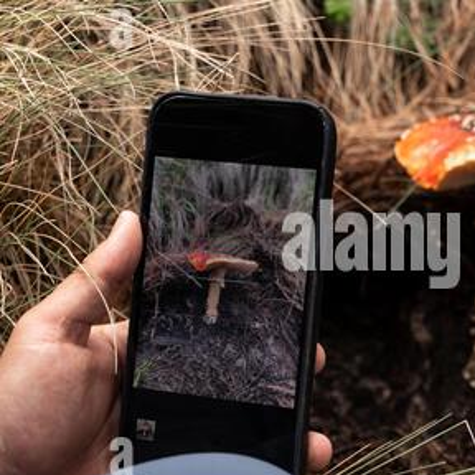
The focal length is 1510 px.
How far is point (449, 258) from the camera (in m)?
0.901
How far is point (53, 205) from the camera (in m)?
0.679
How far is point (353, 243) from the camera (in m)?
0.886
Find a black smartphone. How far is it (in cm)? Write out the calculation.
Location: (226, 277)
Endpoints: (210, 449), (239, 96)
Size in pixels = √((239 − 210)² + (449 − 96)²) = 354 px
Real size ≈ 14.0 cm
Depth = focal length × real size ÷ size in pixels = 1510 × 14.0 ÷ 354 = 59.7 cm
